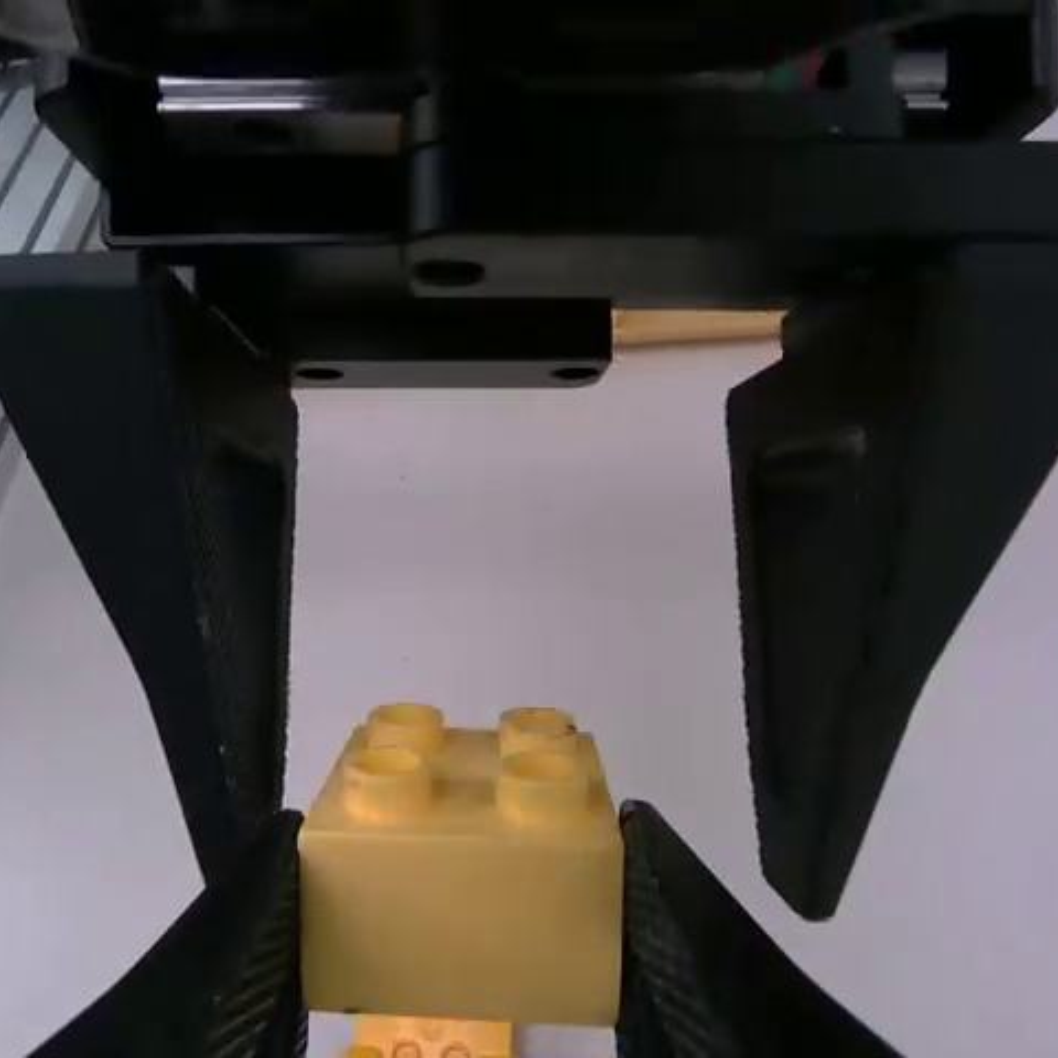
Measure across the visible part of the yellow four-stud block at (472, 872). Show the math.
True size ≈ 3.1 cm
Opposite edges: (300, 867), (623, 878)
Size in pixels = √((623 − 300)² + (878 − 867)²) = 323 px
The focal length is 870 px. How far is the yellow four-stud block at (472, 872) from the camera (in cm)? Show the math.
Distance from the camera = focal length × true size / size in pixels = 870 × 3.1 / 323 = 8.3 cm
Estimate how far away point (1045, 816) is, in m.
0.31
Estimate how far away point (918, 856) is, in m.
0.31
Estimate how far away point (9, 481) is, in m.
0.47
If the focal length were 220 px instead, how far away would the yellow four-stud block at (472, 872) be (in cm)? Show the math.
Distance from the camera = focal length × true size / size in pixels = 220 × 3.1 / 323 = 2.1 cm
